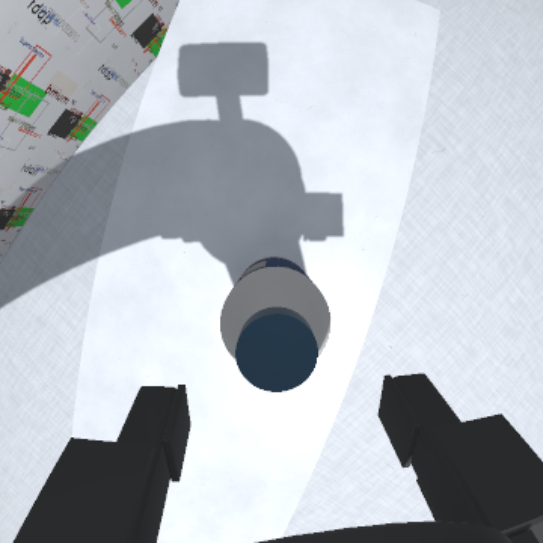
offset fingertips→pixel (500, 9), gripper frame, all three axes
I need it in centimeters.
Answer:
Right by 22.4 cm, up by 24.3 cm and forward by 19.8 cm
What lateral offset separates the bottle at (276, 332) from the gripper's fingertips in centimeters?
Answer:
Left by 0.2 cm
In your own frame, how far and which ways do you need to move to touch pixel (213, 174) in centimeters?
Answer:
Left by 3.8 cm, up by 6.6 cm and forward by 18.2 cm
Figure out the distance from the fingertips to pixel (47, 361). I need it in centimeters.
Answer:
26.6 cm
